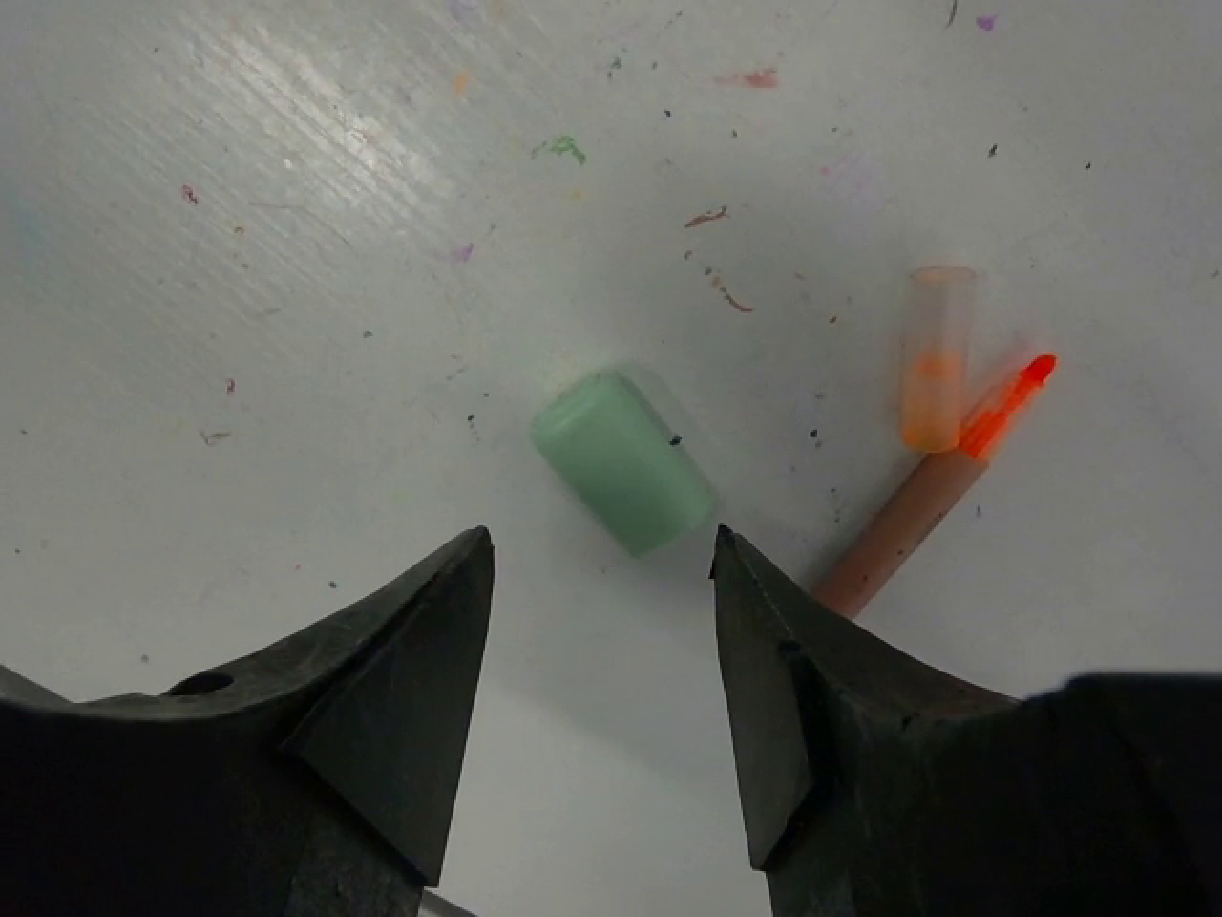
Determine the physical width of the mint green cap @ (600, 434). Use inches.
1.0 in or so.

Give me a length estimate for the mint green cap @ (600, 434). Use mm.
That's around 43 mm.

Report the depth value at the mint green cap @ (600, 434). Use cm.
16.8 cm.

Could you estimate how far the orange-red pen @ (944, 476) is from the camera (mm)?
The depth is 170 mm.

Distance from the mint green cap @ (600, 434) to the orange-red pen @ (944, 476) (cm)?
Just about 7.9 cm.

